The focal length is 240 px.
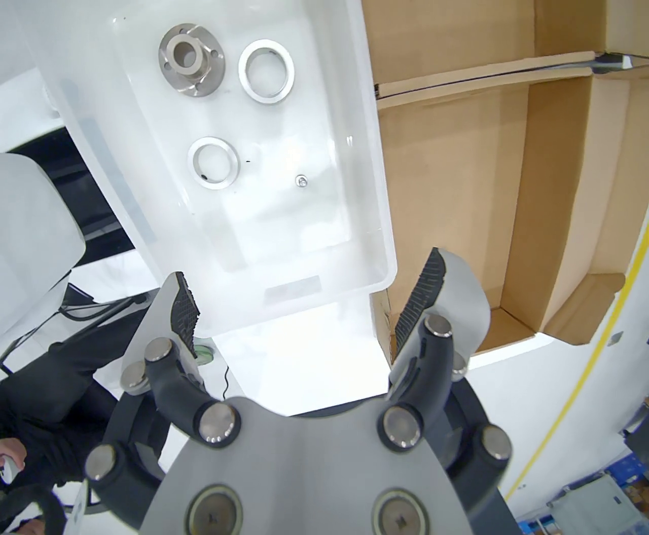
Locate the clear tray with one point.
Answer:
(376,201)

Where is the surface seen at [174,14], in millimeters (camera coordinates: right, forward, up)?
(-115, 192, 209)

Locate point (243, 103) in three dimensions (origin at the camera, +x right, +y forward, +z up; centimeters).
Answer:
(-6.4, 22.7, 14.8)

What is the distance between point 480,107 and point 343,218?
19.0 cm

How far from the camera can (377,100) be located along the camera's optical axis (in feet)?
0.583

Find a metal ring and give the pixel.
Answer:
(213,161)

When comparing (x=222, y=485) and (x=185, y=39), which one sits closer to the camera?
(x=222, y=485)

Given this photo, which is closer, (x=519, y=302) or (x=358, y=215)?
(x=358, y=215)

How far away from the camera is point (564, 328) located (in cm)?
30.9

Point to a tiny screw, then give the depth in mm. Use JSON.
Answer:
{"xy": [301, 180], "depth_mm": 263}

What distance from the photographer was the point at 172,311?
0.095 metres

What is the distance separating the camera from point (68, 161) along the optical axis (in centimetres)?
54.4

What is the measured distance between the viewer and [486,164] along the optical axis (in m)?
0.270

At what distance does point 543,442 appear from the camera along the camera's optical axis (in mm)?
2275

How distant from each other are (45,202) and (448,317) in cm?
41.3

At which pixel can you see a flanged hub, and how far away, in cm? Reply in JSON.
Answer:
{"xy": [191, 60], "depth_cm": 19.4}

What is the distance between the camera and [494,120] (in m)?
0.249

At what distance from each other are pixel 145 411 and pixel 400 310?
335 mm

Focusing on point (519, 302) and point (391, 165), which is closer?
point (391, 165)

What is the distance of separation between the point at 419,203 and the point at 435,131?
0.256ft

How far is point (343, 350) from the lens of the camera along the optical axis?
1.262ft
